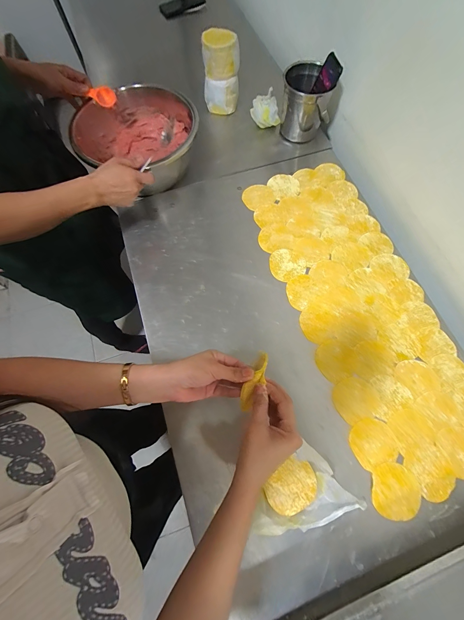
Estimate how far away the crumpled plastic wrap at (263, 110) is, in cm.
77.0
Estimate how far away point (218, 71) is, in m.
0.730
